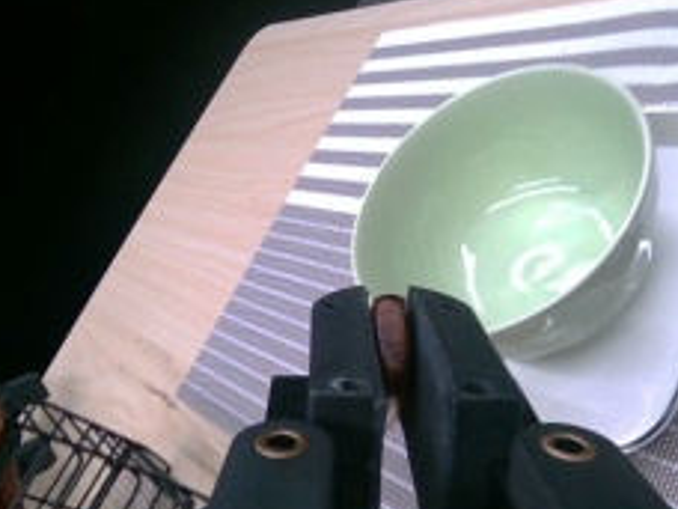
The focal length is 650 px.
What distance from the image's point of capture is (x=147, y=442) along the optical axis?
0.42m

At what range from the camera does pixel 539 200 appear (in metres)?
0.30

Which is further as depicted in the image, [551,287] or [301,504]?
[551,287]

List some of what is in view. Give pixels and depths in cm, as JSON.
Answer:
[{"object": "brown handle", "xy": [391, 340], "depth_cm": 10.3}]

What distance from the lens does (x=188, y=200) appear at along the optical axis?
0.56 meters

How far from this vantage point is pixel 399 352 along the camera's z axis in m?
0.10

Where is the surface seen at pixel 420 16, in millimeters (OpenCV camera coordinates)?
(58, -169, 472)

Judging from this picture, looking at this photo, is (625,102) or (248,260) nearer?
(625,102)

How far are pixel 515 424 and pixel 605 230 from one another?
22.4 cm

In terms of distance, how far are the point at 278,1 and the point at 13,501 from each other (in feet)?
4.24

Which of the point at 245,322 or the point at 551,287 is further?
the point at 245,322

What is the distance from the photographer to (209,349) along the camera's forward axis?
43.1 cm

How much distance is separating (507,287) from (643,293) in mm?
55

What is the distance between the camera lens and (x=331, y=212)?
0.42m

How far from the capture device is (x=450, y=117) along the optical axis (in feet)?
0.95

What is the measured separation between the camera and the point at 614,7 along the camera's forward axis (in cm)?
35.6

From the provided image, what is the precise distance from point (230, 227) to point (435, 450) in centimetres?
42.4

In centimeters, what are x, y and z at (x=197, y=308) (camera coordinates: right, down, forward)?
(-10.3, 3.9, 46.7)
